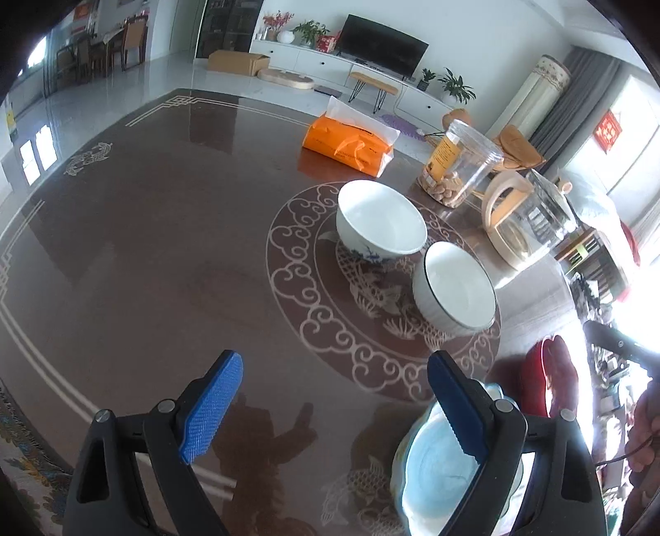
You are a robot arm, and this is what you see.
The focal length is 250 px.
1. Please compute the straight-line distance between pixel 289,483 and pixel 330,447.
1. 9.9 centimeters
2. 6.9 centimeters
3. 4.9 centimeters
3
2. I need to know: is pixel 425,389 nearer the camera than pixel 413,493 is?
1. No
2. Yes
1
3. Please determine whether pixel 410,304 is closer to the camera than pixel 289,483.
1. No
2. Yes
1
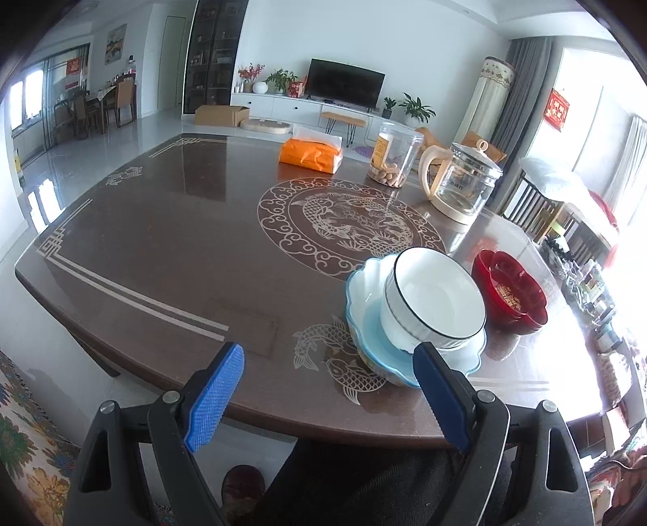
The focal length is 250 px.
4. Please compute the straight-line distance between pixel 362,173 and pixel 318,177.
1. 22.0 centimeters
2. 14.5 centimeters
2
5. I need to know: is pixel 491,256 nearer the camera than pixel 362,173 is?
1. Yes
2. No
1
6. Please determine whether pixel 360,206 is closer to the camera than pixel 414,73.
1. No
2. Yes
2
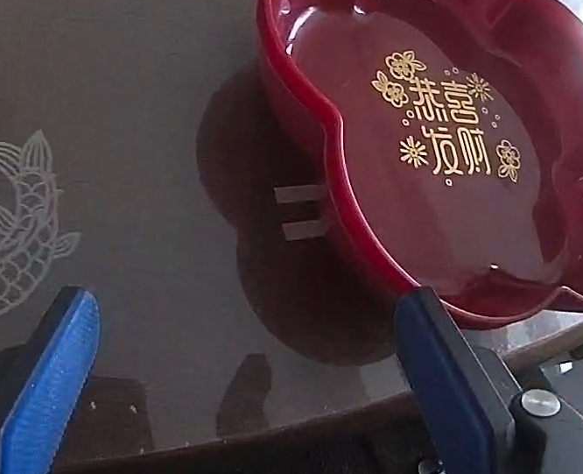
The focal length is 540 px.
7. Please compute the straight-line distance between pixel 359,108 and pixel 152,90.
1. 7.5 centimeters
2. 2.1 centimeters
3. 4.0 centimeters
1
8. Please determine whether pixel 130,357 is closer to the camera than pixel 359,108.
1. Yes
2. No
1
